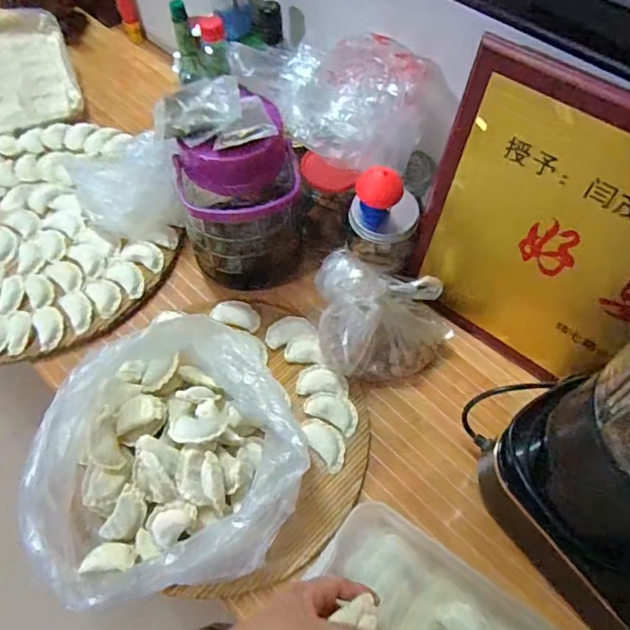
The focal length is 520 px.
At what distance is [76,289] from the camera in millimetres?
727

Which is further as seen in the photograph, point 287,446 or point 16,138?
point 16,138

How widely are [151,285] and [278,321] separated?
194 mm

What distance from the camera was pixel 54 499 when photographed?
519 mm

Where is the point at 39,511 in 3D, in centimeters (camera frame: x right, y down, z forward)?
(-26.6, 19.0, 50.4)

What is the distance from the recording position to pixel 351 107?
58.4cm

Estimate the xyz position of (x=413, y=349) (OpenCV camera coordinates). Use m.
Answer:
(0.122, 0.043, 0.651)

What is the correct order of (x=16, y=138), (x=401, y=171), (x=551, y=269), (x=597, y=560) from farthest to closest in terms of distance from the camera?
(x=16, y=138) > (x=401, y=171) > (x=551, y=269) > (x=597, y=560)

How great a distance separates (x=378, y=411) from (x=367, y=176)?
0.284 m

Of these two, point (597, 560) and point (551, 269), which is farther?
point (551, 269)

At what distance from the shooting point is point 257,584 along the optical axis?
549 millimetres

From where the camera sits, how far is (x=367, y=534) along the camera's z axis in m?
0.545

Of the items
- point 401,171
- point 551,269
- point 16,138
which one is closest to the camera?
point 551,269

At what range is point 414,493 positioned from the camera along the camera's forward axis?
1.976 ft

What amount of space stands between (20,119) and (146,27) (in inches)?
12.98

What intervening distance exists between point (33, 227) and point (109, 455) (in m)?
0.413

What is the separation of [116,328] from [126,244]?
0.128 metres

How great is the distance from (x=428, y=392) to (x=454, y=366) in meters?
0.048

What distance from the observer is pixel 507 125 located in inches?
24.22

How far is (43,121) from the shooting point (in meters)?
0.922

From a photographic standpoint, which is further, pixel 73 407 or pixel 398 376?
pixel 398 376

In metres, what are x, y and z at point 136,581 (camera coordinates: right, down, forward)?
(-0.165, 0.246, 0.482)

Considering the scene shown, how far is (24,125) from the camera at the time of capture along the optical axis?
3.001 feet
